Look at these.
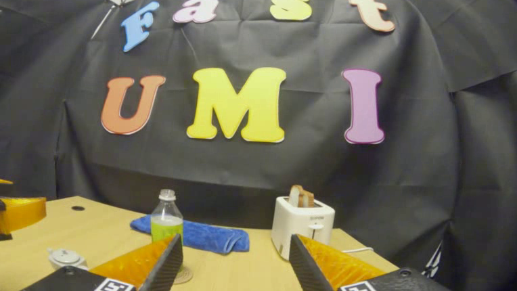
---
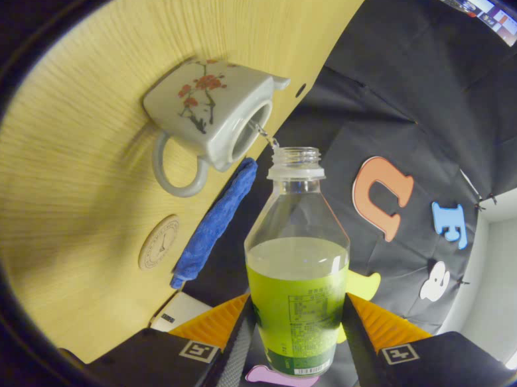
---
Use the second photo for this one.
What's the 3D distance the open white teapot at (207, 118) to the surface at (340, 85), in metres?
About 0.947 m apart.
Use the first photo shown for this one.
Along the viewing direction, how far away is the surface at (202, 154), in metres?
Roughly 0.767 m from the viewpoint.
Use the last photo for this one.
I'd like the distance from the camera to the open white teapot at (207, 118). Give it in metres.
The open white teapot at (207, 118) sits about 0.096 m away.
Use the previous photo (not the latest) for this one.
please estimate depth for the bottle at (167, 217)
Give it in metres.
Around 0.345 m.
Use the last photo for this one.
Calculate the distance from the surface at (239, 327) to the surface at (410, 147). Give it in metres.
It's about 1.065 m.
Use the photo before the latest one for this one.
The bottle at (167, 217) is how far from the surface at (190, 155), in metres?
Roughly 0.446 m in a straight line.
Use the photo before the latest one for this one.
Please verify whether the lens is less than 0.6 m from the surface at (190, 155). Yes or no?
no
